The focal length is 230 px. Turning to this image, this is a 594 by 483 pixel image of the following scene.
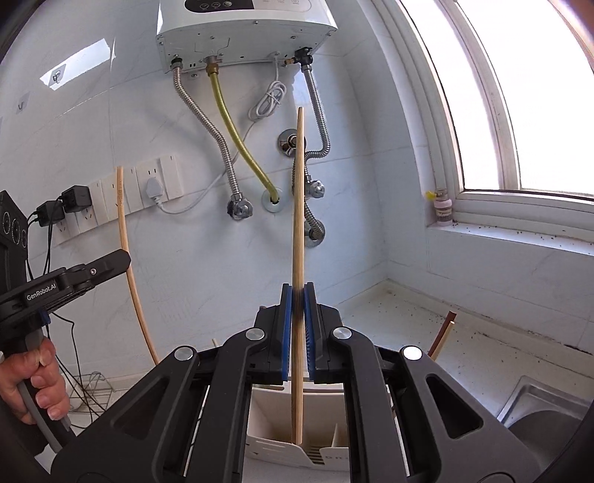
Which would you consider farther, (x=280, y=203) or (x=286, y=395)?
(x=280, y=203)

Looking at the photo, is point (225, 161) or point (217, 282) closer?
point (225, 161)

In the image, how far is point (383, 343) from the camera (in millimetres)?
436

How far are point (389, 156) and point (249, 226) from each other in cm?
37.1

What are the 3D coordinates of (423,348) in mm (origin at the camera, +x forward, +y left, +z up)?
(378, -267, -237)

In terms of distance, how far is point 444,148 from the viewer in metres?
0.416

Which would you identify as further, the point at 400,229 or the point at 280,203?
the point at 400,229

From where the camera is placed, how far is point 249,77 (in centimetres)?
41.4

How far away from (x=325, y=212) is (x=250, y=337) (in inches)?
18.58

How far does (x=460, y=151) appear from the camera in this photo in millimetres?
400

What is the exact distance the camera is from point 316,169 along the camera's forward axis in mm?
507

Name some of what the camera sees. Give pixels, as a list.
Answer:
- water heater (244,33)
- steel sink (538,405)

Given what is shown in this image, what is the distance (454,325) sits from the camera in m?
0.399

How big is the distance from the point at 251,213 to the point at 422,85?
49.2cm

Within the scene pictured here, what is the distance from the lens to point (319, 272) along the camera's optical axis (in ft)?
1.794

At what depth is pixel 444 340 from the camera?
154 millimetres

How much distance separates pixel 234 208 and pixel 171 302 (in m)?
0.246

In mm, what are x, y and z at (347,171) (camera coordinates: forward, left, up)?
(539, -129, 157)
